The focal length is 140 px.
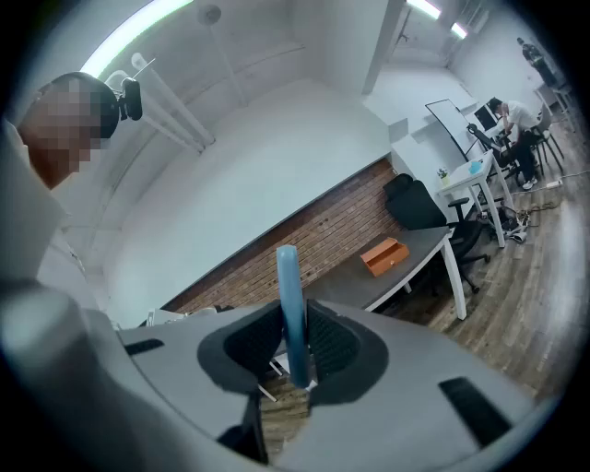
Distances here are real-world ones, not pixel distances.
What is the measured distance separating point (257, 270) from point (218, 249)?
1.502 feet

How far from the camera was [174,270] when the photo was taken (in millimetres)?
1327

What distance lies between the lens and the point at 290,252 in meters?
0.112

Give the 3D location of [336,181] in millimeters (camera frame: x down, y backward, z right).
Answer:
(-508, -1250, 389)

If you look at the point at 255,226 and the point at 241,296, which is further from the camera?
the point at 241,296

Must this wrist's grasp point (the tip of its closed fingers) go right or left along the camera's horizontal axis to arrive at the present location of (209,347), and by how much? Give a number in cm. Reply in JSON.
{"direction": "left", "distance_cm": 3.0}

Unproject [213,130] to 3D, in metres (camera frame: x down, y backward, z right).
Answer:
(-1.340, -1.391, -1.052)

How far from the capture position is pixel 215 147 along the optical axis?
1369 millimetres

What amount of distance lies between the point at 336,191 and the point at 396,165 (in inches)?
31.36

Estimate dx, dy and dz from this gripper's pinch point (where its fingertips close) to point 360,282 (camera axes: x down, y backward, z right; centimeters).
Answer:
(23.2, -64.5, 39.5)

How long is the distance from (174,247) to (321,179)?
180.6cm

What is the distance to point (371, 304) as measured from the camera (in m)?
0.544

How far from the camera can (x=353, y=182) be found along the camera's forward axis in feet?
4.480

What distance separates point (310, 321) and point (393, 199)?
1526 millimetres

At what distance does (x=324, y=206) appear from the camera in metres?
1.377

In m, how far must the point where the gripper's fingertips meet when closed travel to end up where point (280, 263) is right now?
0.030

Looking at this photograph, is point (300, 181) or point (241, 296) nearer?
point (300, 181)

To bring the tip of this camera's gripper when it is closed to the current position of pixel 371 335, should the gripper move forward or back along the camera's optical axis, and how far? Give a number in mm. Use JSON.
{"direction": "back", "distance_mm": 52}

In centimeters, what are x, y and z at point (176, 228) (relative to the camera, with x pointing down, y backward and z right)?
(-7.3, -134.8, -139.8)

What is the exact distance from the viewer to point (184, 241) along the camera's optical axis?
132.7cm

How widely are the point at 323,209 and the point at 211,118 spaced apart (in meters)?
1.876

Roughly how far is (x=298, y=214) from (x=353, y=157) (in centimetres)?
82.4

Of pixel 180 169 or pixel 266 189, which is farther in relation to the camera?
pixel 180 169

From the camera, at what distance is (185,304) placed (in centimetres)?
143.7

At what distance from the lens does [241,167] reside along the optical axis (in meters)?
1.322
